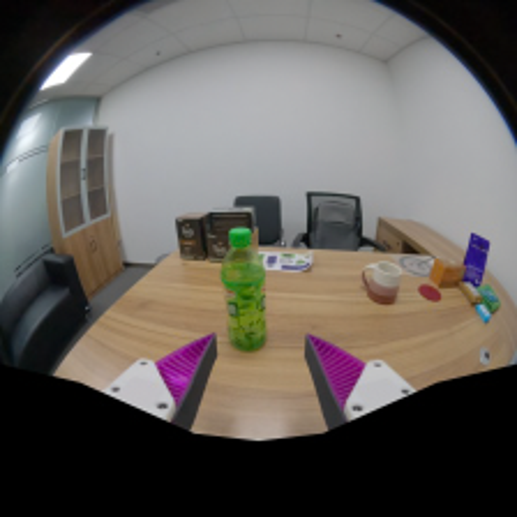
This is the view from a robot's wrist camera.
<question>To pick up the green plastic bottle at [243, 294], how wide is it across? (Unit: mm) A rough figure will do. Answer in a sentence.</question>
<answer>A gripper closing on the green plastic bottle at [243, 294] needs an opening of about 54 millimetres.</answer>
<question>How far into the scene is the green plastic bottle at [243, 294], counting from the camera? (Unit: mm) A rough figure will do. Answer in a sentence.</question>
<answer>From the viewpoint of this photo, the green plastic bottle at [243, 294] is 269 millimetres away.</answer>
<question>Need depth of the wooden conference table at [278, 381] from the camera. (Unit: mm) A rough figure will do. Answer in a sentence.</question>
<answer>Looking through the camera, the wooden conference table at [278, 381] is about 258 millimetres away.</answer>
